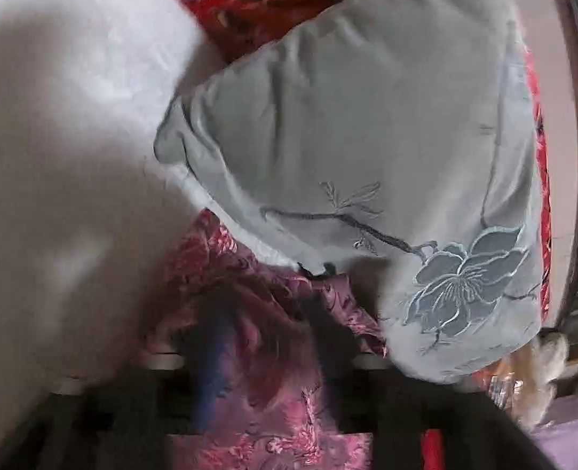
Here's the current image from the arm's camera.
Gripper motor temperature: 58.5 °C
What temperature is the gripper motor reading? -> 58.5 °C
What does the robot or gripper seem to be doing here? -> It seems to be reaching toward or handling the dark pink patterned fabric.
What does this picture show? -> It shows a grey pillow embroidered with a flower and a branch, next to dark pink patterned fabric, with blurry dark gripper fingers in front.
what is distance between the spot at pixel (301, 74) and the grey flower-embroidered pillow at (369, 163) -> 7.9 centimetres
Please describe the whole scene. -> The view is tilted and shows soft furnishings, with a pale plain surface filling the left side. A grey pillow with an embroidered flower leans at the upper right, with red patterned fabric behind it. Dark pink floral fabric lies below, partly hidden by blurry dark gripper fingers.
